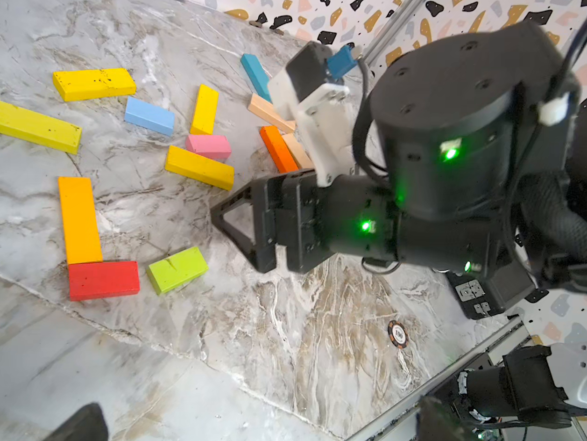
Tell me the width of the red block at [95, 279] in the real world. (in cm) -> Approximately 3.2 centimetres.
Now determine: the red block at [95, 279] or the blue block at [145, 115], which is farther from the camera? -> The blue block is farther.
From where this photo was taken, how far away is the long orange block at [276, 144]? (in cm) -> About 50.3 centimetres.
